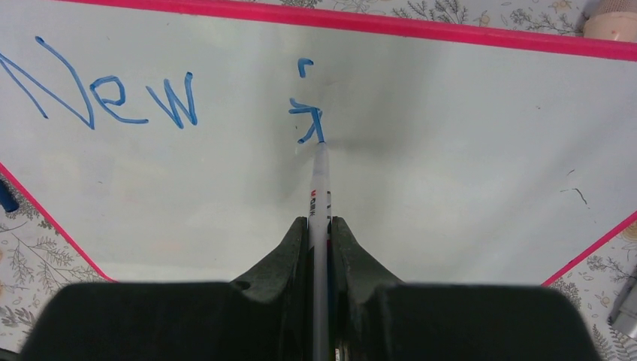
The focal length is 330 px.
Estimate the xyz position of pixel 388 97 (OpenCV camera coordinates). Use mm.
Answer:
(32, -41, 153)

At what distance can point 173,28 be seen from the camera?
0.452 ft

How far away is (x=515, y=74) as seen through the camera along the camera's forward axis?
13.8 cm

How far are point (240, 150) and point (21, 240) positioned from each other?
365mm

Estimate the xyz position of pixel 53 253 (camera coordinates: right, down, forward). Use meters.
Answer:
(-0.311, 0.080, 0.372)

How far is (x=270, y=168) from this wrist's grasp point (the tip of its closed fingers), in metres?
0.061

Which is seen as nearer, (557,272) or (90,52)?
(90,52)

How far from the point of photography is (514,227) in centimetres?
21.5

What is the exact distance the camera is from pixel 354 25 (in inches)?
5.13

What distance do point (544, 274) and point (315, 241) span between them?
0.236 meters

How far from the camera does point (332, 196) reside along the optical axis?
20.8cm

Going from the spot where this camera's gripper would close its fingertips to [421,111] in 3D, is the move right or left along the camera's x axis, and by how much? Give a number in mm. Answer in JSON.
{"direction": "right", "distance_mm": 49}

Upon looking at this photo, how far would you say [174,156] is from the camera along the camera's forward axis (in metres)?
0.195

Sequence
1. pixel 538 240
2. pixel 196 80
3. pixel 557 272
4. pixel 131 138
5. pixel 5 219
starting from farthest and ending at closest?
pixel 5 219 → pixel 557 272 → pixel 538 240 → pixel 131 138 → pixel 196 80

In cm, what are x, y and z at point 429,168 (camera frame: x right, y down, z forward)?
(6.1, -0.9, 18.3)

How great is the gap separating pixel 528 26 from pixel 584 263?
0.277 m

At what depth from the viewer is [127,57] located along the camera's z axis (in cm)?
15.0

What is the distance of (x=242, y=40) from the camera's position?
139 mm

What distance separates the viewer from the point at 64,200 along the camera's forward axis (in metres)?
0.239

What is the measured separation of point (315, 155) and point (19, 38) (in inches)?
5.80

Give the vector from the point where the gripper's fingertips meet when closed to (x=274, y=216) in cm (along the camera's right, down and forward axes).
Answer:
(-3.2, 0.5, 8.1)

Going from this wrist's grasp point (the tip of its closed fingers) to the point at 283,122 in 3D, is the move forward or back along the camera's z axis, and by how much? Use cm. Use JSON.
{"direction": "forward", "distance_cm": 2.0}

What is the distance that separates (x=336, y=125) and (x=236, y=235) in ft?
0.438

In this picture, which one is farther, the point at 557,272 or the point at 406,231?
the point at 557,272

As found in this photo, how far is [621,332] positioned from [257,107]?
0.454 metres

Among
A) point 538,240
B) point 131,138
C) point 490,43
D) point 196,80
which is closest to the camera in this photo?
point 490,43

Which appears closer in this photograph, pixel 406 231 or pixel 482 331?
pixel 482 331
